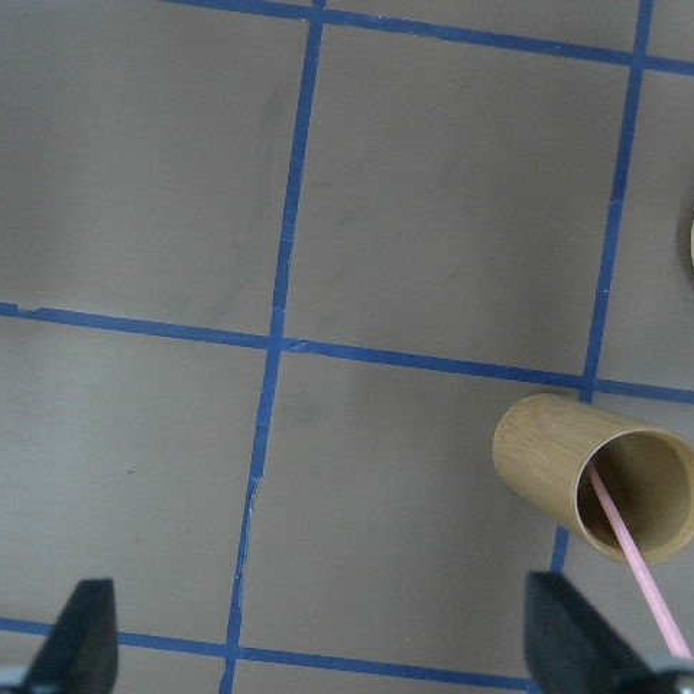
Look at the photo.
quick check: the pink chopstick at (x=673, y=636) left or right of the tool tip Right
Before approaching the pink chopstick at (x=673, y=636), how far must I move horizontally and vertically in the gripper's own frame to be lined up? Right: 19.4 cm / down: 10.8 cm
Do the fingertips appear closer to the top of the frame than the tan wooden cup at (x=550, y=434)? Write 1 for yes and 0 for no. 0
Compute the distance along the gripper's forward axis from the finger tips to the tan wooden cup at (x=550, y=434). 26.8 cm
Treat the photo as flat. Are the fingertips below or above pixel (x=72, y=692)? Above
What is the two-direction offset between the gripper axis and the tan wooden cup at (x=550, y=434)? Right: 16.8 cm / down: 2.8 cm
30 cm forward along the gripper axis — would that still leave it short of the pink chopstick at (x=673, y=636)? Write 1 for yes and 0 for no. 0
